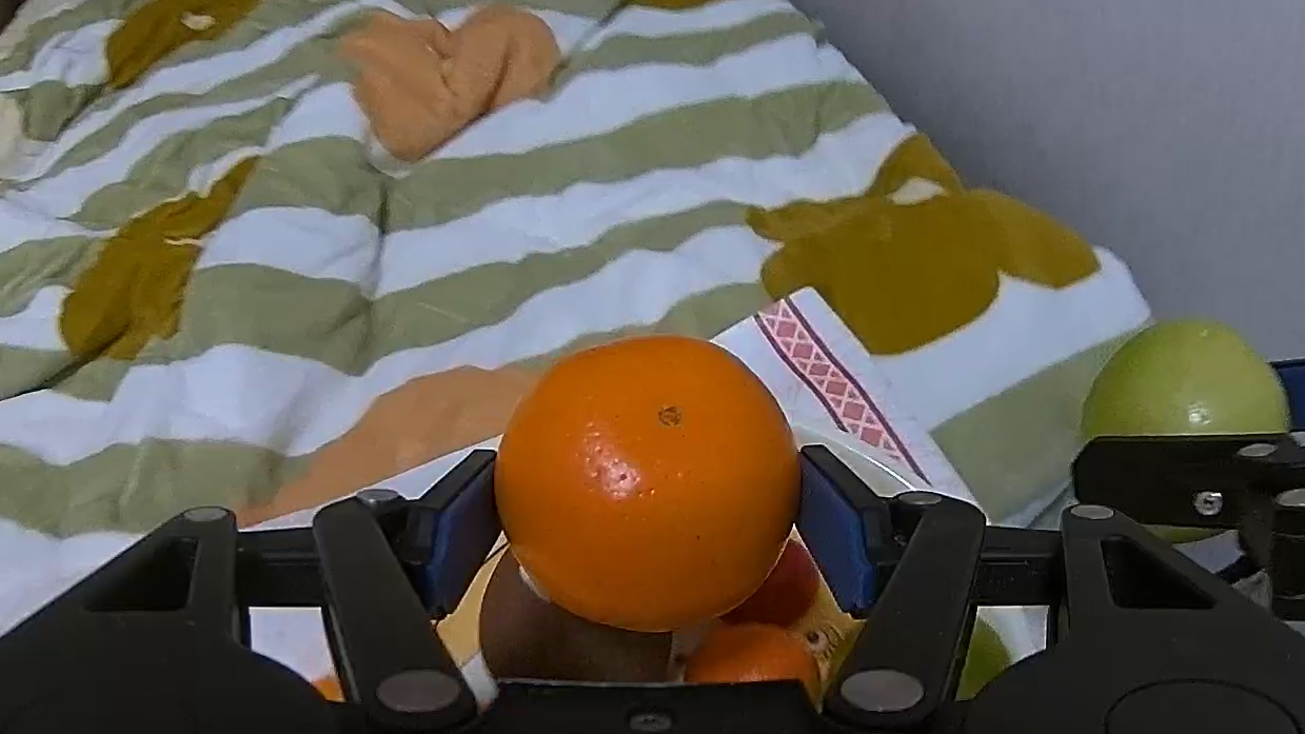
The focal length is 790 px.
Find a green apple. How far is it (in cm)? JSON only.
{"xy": [1179, 377], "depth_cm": 14.4}
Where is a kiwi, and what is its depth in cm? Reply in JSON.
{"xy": [530, 638], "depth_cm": 18.6}
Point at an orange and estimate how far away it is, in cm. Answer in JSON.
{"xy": [647, 467], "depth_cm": 12.5}
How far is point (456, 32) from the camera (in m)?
0.785
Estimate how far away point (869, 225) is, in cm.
50.2
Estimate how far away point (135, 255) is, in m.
0.542
